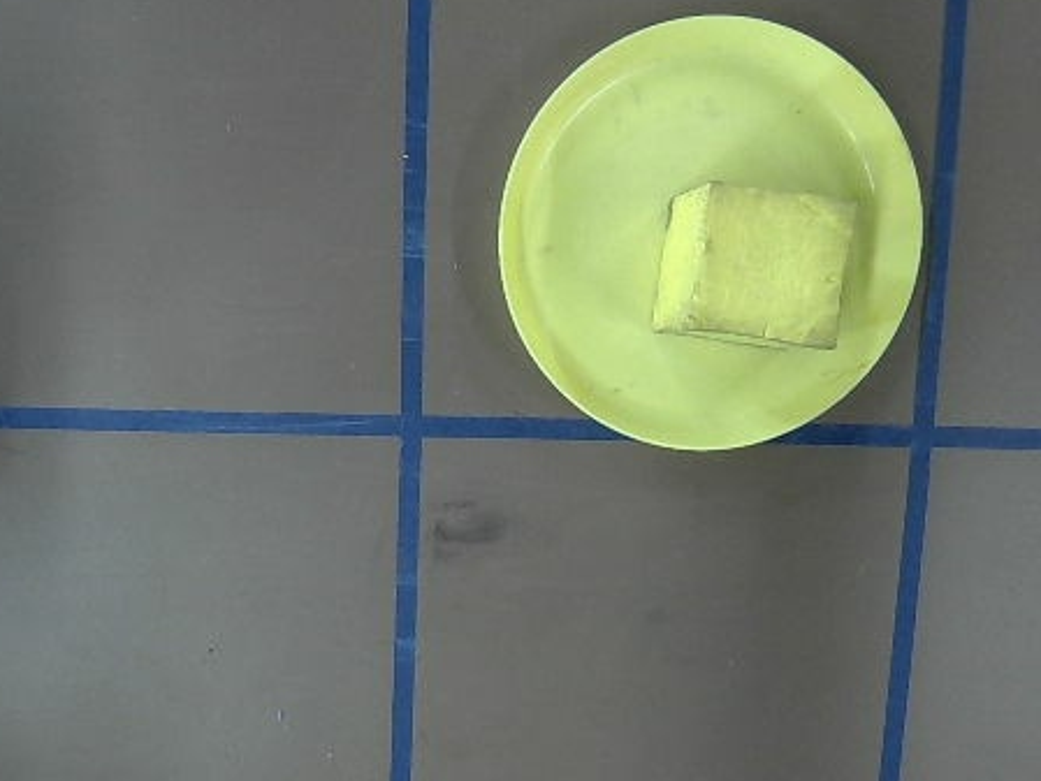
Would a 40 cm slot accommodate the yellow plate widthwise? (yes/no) Yes.
